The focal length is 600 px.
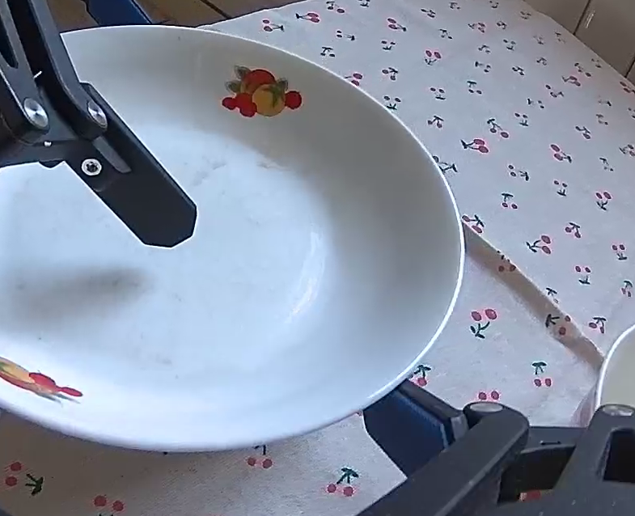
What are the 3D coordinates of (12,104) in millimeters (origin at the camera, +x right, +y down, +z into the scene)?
(-59, -30, 104)

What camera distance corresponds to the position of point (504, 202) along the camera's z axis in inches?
12.90

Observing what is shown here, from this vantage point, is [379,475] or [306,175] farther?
[379,475]

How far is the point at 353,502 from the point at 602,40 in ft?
2.27

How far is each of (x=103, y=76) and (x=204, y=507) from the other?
163 mm

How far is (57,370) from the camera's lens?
0.12 metres

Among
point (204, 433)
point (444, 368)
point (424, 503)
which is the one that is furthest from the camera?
point (444, 368)

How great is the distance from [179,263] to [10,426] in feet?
0.32

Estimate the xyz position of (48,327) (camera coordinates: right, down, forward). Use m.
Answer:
(-0.066, 0.018, 0.138)

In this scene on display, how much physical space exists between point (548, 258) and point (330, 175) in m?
0.17

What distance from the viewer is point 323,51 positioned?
0.38m

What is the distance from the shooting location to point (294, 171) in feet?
0.65

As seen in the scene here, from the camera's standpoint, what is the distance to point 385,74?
14.79 inches

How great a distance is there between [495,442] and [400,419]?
3.3cm

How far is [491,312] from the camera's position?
0.28 metres

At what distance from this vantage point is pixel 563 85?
1.403 feet

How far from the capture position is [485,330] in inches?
10.63

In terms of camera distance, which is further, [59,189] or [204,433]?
[59,189]

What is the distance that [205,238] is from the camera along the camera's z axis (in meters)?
0.17

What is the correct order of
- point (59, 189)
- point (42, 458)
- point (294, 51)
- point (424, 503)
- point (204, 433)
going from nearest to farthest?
point (424, 503)
point (204, 433)
point (59, 189)
point (42, 458)
point (294, 51)

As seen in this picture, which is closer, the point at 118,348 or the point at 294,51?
the point at 118,348

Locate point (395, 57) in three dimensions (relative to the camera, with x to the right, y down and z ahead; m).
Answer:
(0.057, -0.133, 0.391)

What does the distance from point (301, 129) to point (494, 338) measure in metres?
0.14
